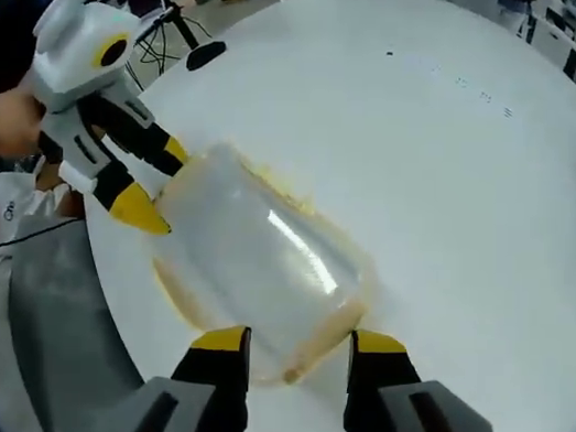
1. Tell me which of the point at (290, 136) and the point at (169, 121) is more distant from the lens.
point at (169, 121)
2. Guess how far the point at (138, 173) is from the lens. In centimeters, please.
32.6
3. Less than 47 centimetres between the lens and the point at (339, 71)? (Y/N)
Y
4. Compare the depth of the point at (317, 189) and the point at (296, 79). Which is farther?
point at (296, 79)
